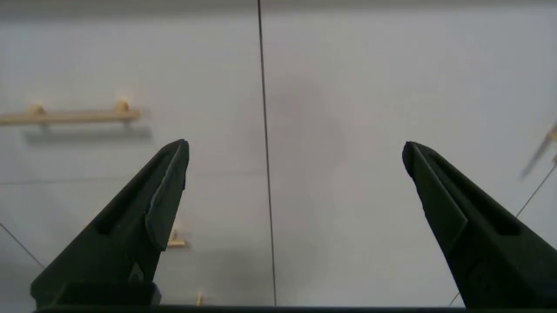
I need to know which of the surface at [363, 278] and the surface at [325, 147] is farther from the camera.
surface at [363, 278]
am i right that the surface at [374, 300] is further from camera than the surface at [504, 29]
yes
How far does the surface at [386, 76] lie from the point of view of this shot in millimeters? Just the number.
295
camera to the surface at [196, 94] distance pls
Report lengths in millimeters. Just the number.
293
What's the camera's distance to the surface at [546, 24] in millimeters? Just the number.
273
